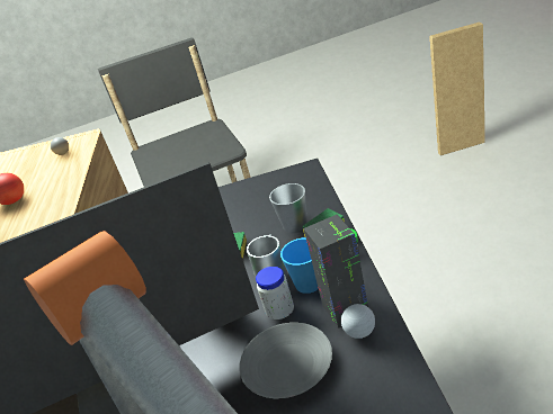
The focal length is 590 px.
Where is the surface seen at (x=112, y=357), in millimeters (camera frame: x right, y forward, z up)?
(-165, 603, -151)

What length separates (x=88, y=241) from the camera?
664 millimetres

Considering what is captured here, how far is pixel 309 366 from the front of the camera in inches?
44.64

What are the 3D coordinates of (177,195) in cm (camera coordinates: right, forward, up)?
(-16.6, 100.1, 2.0)

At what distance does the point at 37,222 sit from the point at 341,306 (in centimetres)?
63.4

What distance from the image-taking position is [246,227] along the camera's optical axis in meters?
1.552

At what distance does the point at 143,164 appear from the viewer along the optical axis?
8.344 ft

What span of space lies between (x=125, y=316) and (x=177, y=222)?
0.421 metres

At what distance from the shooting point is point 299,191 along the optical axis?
1.490 meters

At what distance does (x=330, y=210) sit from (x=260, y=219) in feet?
0.663

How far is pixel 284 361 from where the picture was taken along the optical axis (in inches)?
45.54

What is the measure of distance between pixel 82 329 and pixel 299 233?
89.5 centimetres

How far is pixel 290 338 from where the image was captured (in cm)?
119.6

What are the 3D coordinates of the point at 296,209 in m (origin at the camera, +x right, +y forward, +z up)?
(0.050, 1.441, -0.007)

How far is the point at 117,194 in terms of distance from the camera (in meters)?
1.529

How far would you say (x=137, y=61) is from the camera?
250.0 cm

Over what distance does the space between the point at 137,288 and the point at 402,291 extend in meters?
1.716

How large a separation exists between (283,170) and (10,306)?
3.024 ft
